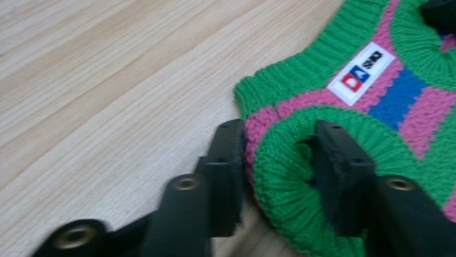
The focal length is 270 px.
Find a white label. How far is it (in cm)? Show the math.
Location: (355, 78)
Endpoints: (350, 62), (372, 83)
Apparent size = √((372 − 350)² + (83 − 62)²) = 30 px
Physical size ≈ 1.4 cm
Depth = focal length × physical size / apparent size = 270 × 1.4 / 30 = 12.6 cm
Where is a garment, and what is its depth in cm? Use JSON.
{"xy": [430, 120], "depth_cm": 10.9}
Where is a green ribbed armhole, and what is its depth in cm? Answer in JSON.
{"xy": [300, 75], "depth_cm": 11.4}
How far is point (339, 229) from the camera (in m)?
0.074
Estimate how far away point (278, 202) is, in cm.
8.7
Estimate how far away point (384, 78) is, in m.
0.116
